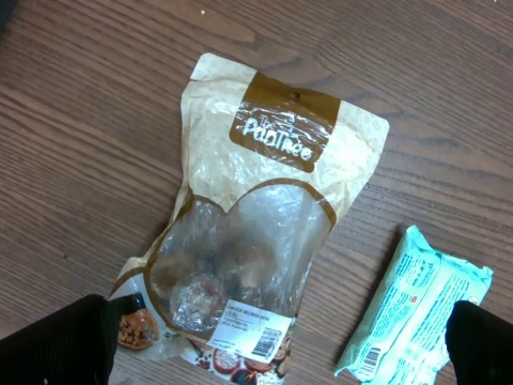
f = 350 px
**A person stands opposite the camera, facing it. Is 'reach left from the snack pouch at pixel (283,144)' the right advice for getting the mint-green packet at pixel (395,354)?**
yes

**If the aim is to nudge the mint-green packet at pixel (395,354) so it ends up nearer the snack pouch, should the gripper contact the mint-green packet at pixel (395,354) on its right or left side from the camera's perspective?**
right

